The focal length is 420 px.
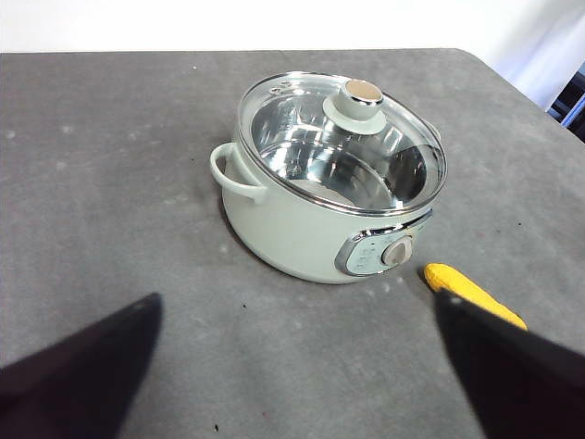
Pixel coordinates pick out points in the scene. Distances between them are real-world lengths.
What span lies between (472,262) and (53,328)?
1.641 ft

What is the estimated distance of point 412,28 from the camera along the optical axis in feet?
3.21

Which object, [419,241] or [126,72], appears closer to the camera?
[419,241]

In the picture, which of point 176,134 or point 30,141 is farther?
point 176,134

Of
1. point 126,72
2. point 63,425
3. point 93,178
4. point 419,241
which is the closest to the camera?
point 63,425

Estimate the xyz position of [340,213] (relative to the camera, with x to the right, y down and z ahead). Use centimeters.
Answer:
(4.4, -0.6, 38.4)

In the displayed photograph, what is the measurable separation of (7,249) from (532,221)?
0.71m

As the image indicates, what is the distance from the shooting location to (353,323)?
465 millimetres

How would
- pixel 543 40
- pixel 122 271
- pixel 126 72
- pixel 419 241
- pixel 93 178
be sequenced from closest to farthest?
pixel 122 271, pixel 93 178, pixel 419 241, pixel 126 72, pixel 543 40

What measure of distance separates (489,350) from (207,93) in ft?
2.17

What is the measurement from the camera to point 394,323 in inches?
18.81

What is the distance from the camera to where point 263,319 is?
0.44 meters

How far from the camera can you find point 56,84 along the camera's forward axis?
61.7cm

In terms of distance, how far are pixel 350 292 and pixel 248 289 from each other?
0.395 ft

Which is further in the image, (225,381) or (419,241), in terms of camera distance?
(419,241)

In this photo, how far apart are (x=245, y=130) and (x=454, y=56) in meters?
0.82

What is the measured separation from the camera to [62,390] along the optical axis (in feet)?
0.28

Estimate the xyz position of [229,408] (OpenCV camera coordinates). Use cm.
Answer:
(-5.6, 16.9, 37.7)

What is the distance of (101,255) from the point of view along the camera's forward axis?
1.475 feet

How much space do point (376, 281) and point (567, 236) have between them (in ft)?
1.20

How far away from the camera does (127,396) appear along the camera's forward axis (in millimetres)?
110

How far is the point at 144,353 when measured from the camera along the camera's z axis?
118 millimetres

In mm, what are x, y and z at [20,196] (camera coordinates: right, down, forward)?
(-302, -25, 475)
